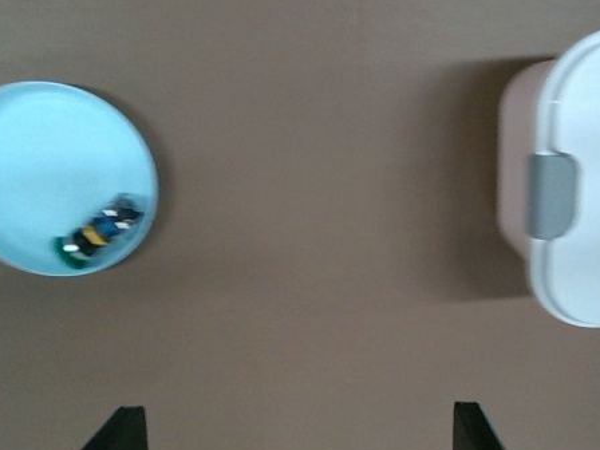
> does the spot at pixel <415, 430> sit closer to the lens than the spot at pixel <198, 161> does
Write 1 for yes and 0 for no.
0
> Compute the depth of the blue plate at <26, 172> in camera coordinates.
Around 51.0 centimetres.
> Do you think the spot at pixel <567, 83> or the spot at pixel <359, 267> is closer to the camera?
The spot at pixel <567, 83>.
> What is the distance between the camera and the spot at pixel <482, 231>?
Around 54.1 centimetres.
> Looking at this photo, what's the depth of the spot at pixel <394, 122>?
Around 50.7 centimetres.
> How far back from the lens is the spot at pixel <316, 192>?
Around 52.4 centimetres.
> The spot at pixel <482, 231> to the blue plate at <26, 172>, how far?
Around 46.0 centimetres.
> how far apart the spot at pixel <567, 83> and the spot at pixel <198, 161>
Around 33.1 centimetres.
